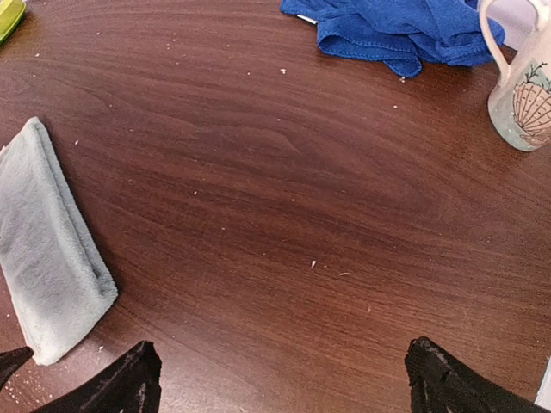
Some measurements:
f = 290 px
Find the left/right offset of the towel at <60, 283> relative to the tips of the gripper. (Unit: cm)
19.1 cm left.
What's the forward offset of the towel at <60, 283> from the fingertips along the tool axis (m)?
0.090 m.
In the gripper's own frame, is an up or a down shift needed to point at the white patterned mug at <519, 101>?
Up.
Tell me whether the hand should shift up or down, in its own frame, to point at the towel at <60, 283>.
Down.
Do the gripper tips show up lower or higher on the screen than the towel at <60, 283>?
Lower.
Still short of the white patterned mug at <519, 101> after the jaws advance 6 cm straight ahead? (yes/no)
Yes.
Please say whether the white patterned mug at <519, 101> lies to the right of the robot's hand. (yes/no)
Yes.
